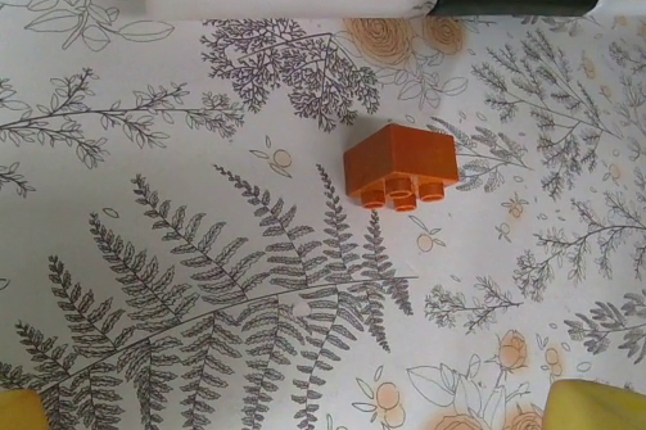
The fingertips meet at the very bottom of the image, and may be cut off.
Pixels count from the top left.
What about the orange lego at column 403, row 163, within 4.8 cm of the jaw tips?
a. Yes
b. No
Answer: b. No
